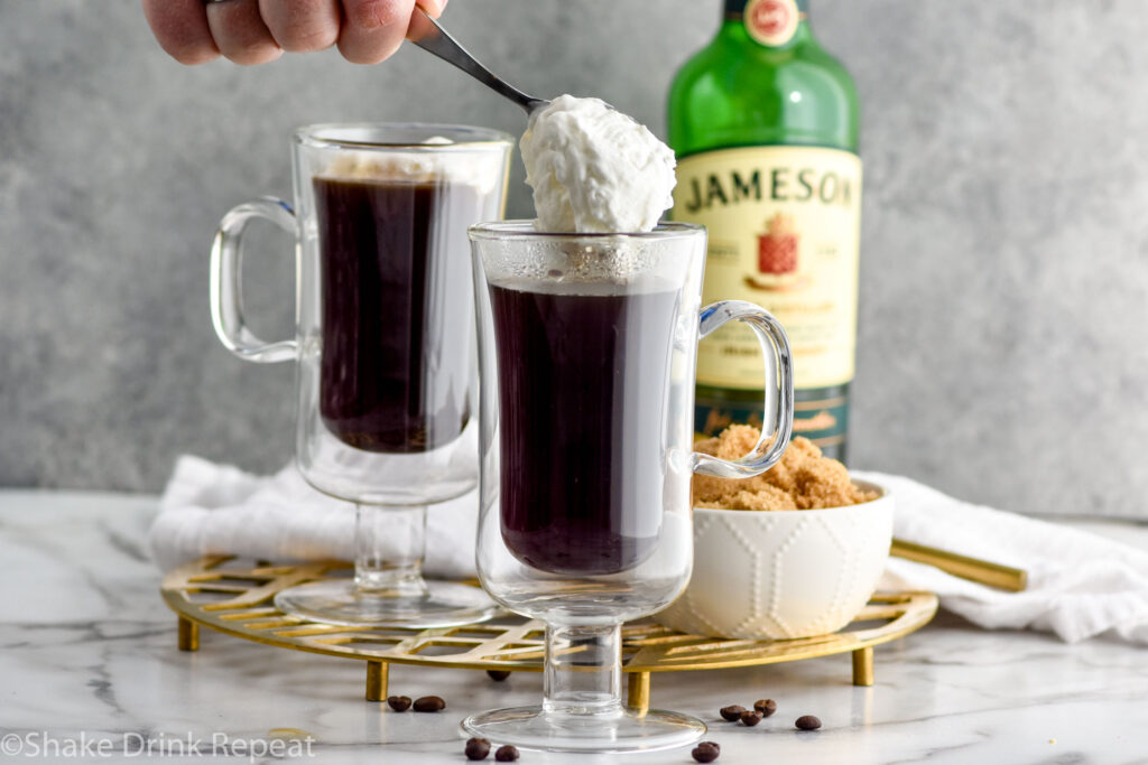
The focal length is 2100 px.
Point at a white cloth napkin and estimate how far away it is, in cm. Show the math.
Position in the image: (286, 521)
Edges: (159, 510), (474, 537)
Apparent size = sqrt((474 - 159)^2 + (537 - 510)^2) = 316 px
Real size: about 12.0 cm
Distance from the camera = focal length * real size / apparent size = 2100 * 12.0 / 316 = 79.7 cm
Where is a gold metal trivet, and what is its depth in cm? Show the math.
Position in the image: (499, 636)
Edges: (166, 603), (913, 631)
Apparent size = sqrt((913 - 166)^2 + (631 - 603)^2) = 748 px
Real size: about 24.7 cm
Distance from the camera = focal length * real size / apparent size = 2100 * 24.7 / 748 = 69.3 cm
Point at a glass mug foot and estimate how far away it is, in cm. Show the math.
Position in the image: (586, 729)
Edges: (463, 727), (704, 731)
Apparent size = sqrt((704 - 463)^2 + (731 - 727)^2) = 241 px
Real size: about 7.2 cm
Distance from the camera = focal length * real size / apparent size = 2100 * 7.2 / 241 = 62.7 cm
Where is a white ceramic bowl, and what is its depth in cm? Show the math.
Position in the image: (783, 570)
Edges: (655, 616), (891, 538)
Apparent size = sqrt((891 - 655)^2 + (616 - 538)^2) = 249 px
Real size: about 8.1 cm
Distance from the camera = focal length * real size / apparent size = 2100 * 8.1 / 249 = 68.3 cm
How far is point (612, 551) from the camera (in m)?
0.610
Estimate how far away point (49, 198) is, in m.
1.001
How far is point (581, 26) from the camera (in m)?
0.979
